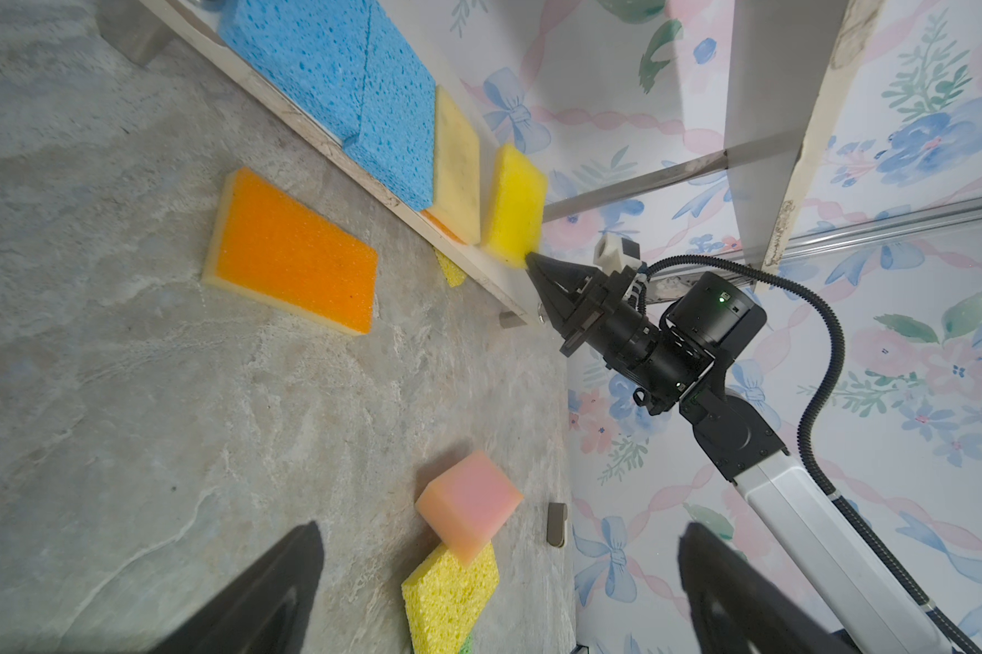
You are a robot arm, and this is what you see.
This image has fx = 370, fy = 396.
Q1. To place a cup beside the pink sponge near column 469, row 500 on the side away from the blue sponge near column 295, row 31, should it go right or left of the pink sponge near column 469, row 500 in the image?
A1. Right.

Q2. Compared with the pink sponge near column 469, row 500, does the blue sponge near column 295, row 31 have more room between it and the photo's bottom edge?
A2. Yes.

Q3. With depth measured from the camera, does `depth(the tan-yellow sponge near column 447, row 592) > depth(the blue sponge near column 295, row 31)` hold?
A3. Yes.

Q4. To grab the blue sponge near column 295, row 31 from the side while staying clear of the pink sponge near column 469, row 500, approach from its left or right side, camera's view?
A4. Left.

